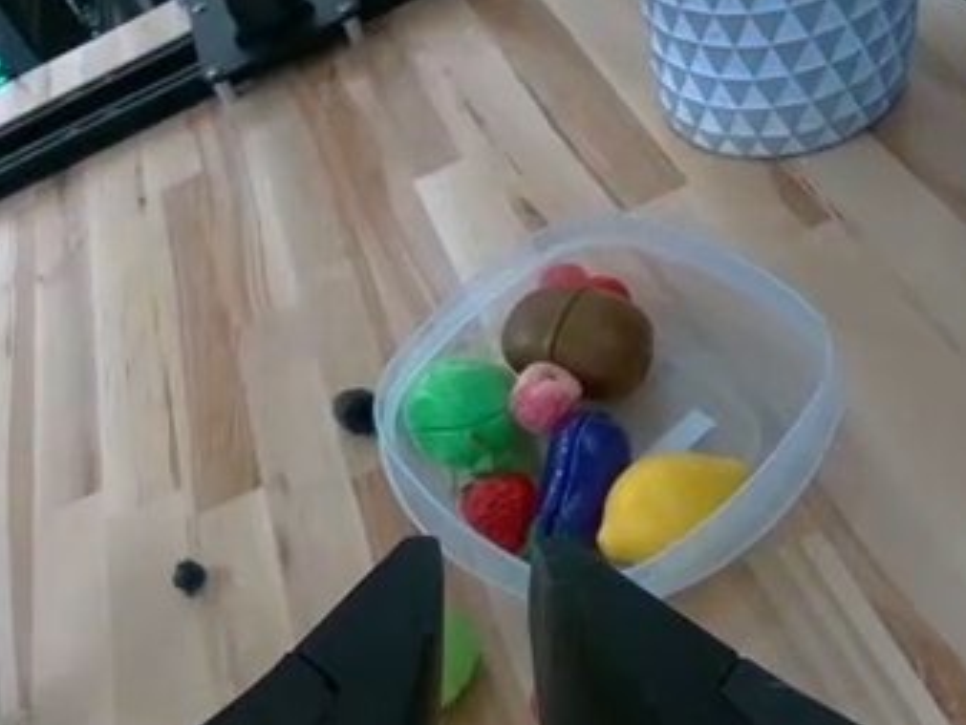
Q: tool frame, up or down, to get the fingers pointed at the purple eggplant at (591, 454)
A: down
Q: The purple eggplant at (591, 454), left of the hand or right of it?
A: right
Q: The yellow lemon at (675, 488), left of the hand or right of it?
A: right
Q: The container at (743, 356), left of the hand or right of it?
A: right
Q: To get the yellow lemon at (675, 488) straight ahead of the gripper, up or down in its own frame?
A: down
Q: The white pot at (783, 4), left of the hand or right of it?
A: right
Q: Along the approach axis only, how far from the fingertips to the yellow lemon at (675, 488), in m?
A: 0.206 meters
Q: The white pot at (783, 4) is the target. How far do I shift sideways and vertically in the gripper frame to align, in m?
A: 0.150 meters to the right, 0.091 meters up
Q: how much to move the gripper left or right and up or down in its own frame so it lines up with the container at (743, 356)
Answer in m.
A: 0.136 meters to the right, 0.058 meters down
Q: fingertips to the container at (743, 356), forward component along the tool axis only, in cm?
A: 30.6 centimeters
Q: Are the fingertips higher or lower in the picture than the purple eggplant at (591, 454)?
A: lower
